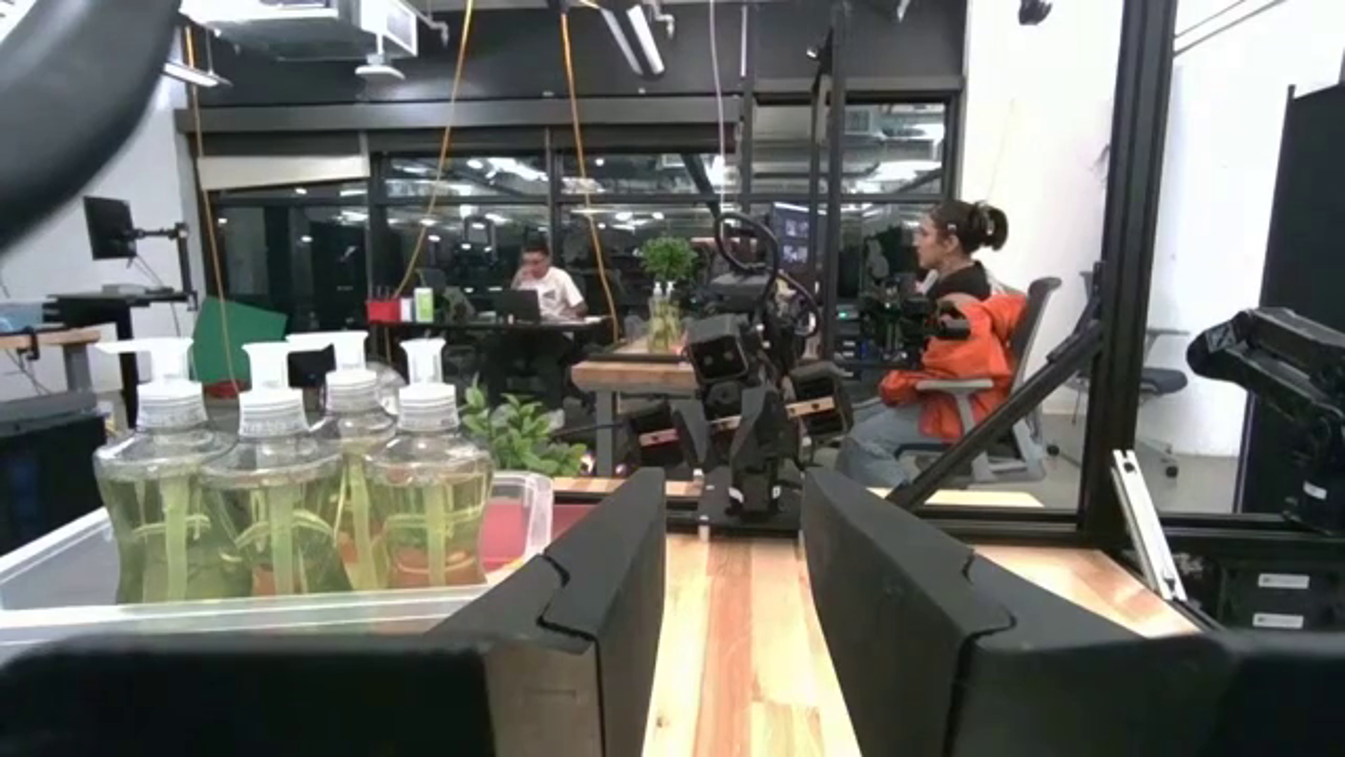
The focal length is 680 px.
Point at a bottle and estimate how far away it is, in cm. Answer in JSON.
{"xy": [427, 469], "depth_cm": 30.4}
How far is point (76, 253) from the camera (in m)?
3.771
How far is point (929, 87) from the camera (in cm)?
394.0
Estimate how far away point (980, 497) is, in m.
0.811
